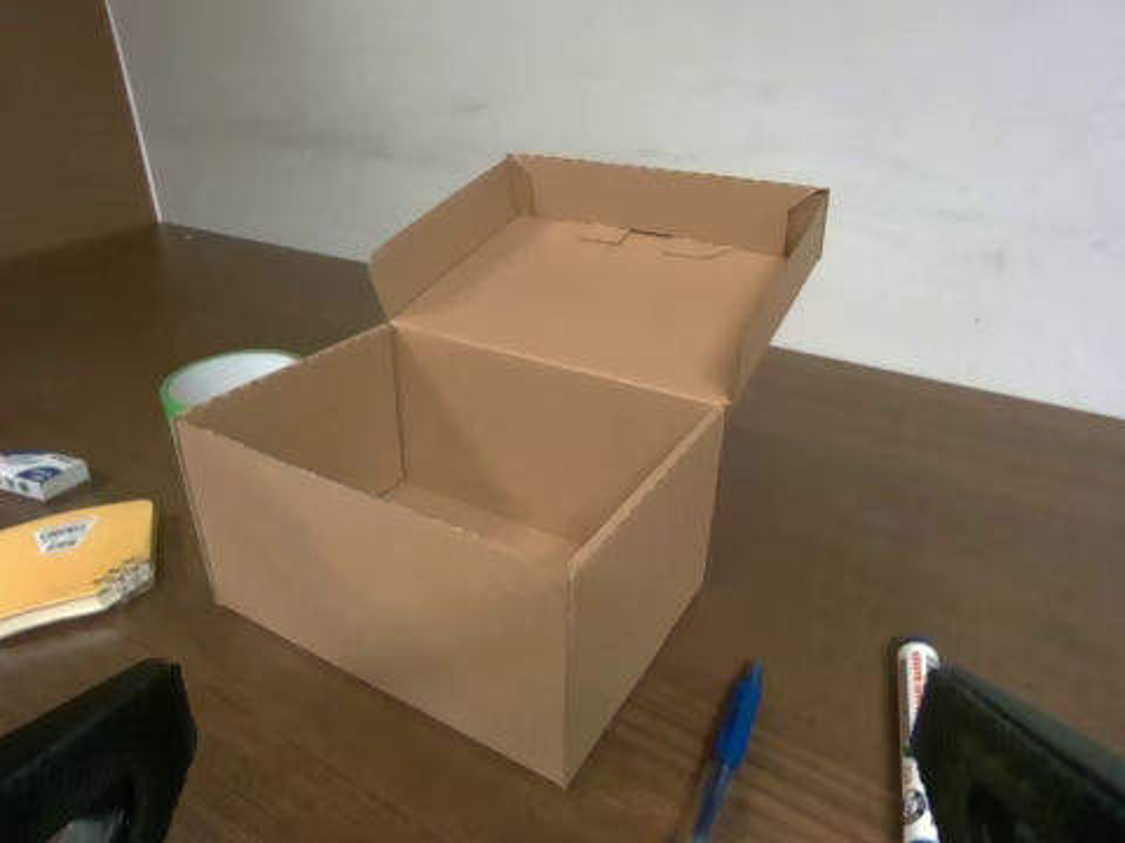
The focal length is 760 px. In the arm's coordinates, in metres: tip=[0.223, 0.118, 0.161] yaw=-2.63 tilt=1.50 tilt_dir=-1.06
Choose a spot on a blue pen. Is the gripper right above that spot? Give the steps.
Blue pen: at (725, 738)
Spot straight below the gripper: below the image
Offset right in the image ≈ 0.064 m
Offset up in the image ≈ 0.130 m
Image right, in the arm's axes = (cos(yaw), sin(yaw)) = (cos(-2.63), sin(-2.63)) = (-0.872, -0.490)
Image up, in the arm's axes = (-sin(yaw), cos(yaw)) = (0.490, -0.872)
Move = offset right × image right + offset up × image up = 0.064 × (-0.872, -0.490) + 0.130 × (0.490, -0.872) = (0.008, -0.145) m
Goal = tip + move = (0.223, 0.118) + (0.008, -0.145) = (0.231, -0.027) m
Length of the move = √(0.008² + (-0.145)²) = 0.145 m
Lined up (within 0.02 m)? 0.145 ≥ 0.02, so no
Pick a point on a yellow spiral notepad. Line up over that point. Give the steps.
Yellow spiral notepad: at (48, 570)
Spot straight below the gripper: below the image
Offset right in the image ≈ -0.244 m
Offset up in the image ≈ 0.216 m
Image right, in the arm's axes = (cos(yaw), sin(yaw)) = (cos(-2.63), sin(-2.63)) = (-0.872, -0.490)
Image up, in the arm's axes = (-sin(yaw), cos(yaw)) = (0.490, -0.872)
Move = offset right × image right + offset up × image up = -0.244 × (-0.872, -0.490) + 0.216 × (0.490, -0.872) = (0.319, -0.069) m
Goal = tip + move = (0.223, 0.118) + (0.319, -0.069) = (0.542, 0.049) m
Length of the move = √(0.319² + (-0.069)²) = 0.326 m
Already lined up (within 0.02 m)? 0.326 ≥ 0.02, so no
